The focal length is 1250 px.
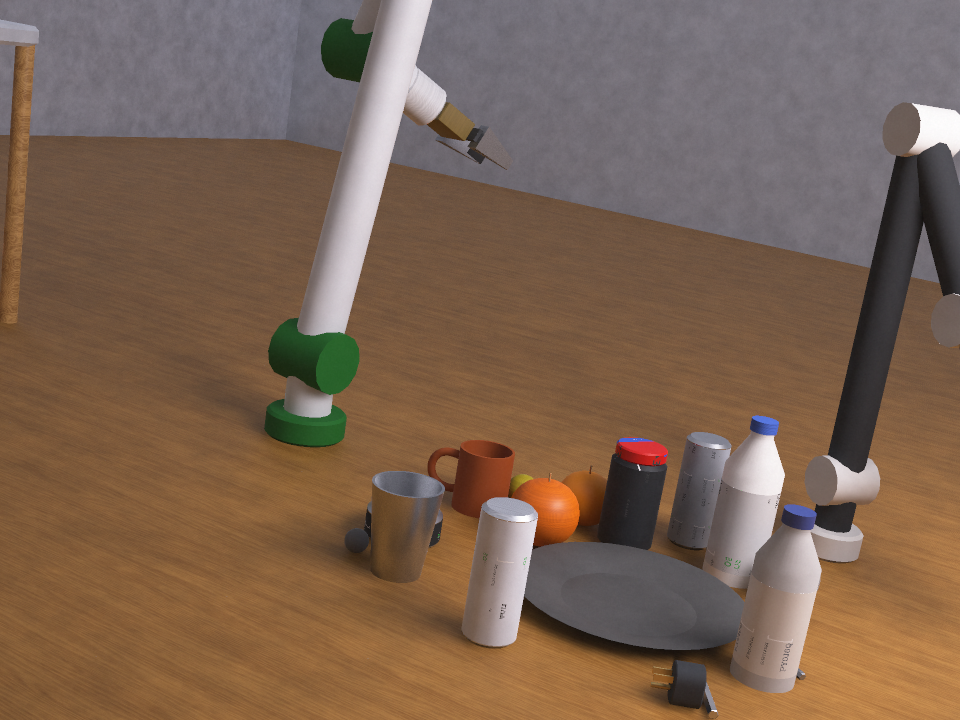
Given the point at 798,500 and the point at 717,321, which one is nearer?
the point at 798,500

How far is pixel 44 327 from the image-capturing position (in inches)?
78.37

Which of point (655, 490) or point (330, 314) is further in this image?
point (330, 314)

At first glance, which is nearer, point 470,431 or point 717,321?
point 470,431

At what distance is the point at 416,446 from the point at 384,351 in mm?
494

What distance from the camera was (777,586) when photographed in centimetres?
115.0

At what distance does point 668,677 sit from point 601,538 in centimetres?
35.3

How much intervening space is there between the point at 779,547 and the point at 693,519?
12.86 inches

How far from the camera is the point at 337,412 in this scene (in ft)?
5.522

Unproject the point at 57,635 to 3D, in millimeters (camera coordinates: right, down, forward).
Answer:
(-362, 236, 1073)

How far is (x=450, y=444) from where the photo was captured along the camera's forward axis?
1738mm

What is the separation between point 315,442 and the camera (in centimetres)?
163.3

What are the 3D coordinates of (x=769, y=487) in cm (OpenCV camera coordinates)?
(31.8, 14.0, 137.5)

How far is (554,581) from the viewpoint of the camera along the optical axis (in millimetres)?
1326

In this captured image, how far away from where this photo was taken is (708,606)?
4.332ft

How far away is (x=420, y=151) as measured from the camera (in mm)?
5110

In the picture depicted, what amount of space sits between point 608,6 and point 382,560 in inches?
146.47
